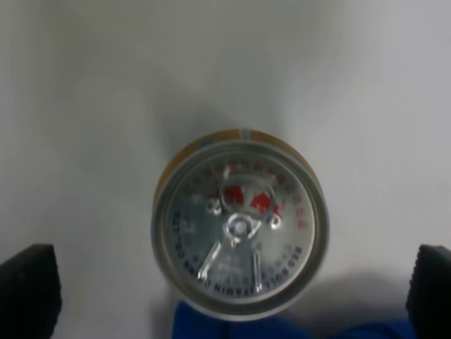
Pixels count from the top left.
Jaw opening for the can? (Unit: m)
Around 0.058 m.
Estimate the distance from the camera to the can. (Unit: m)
Around 0.141 m.
